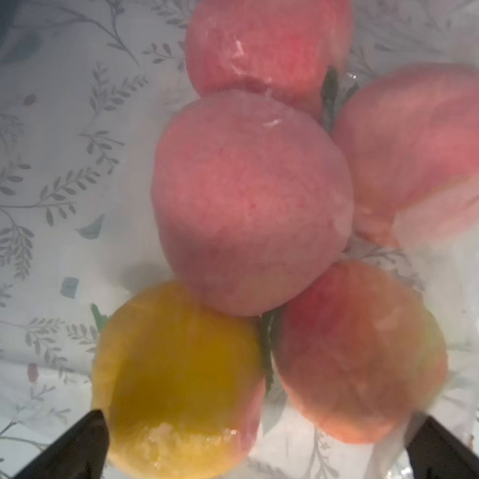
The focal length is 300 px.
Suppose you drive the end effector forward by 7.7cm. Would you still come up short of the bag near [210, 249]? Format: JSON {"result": false}
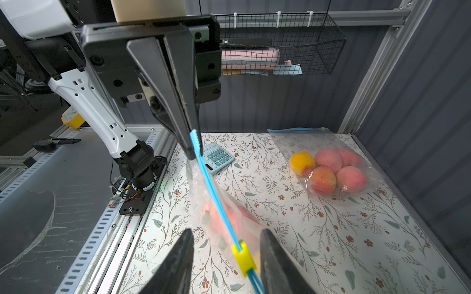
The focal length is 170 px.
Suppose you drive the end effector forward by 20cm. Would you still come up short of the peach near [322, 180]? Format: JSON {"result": true}
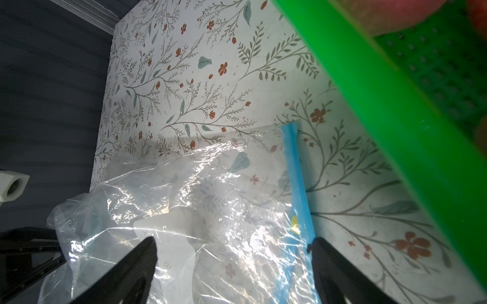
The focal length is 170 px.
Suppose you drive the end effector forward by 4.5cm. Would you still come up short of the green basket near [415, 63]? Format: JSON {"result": true}
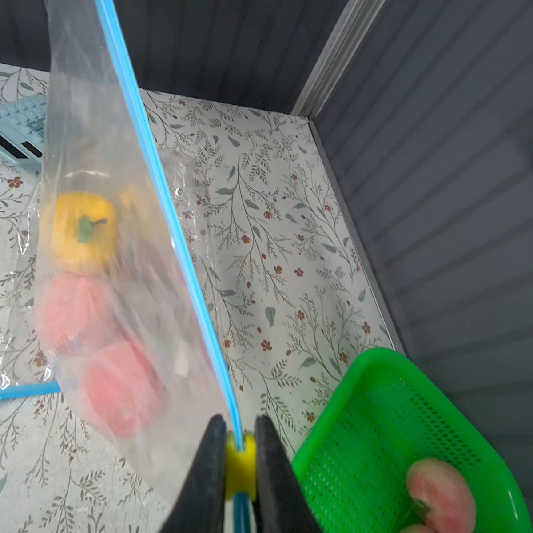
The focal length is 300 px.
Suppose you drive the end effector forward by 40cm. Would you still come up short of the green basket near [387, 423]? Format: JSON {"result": false}
